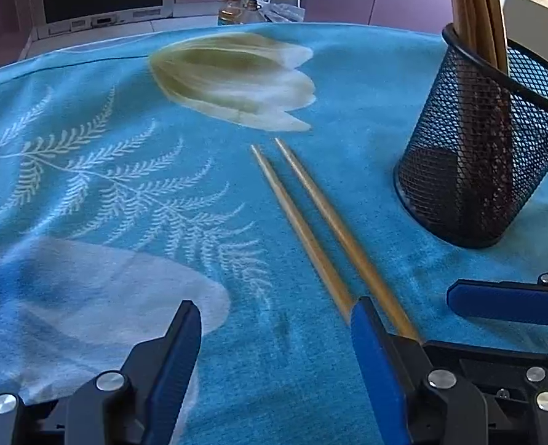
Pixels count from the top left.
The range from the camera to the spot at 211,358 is 134 mm.
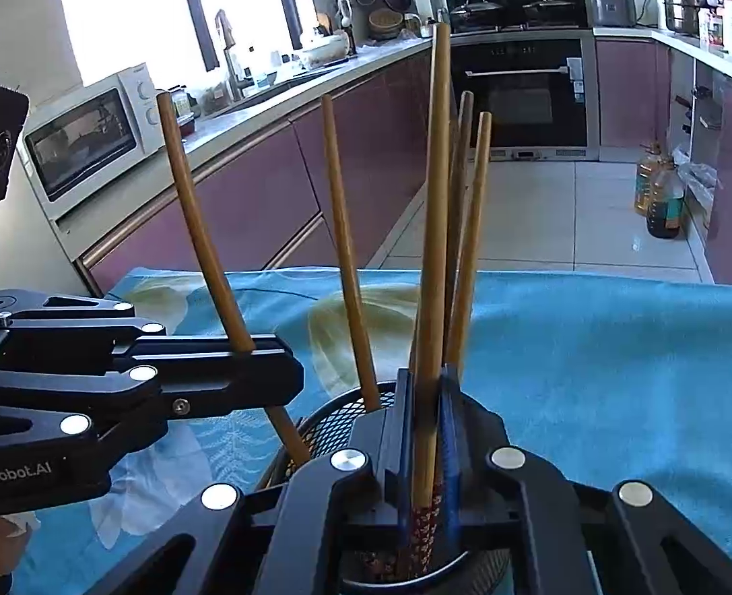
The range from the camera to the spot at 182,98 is 1300 mm.
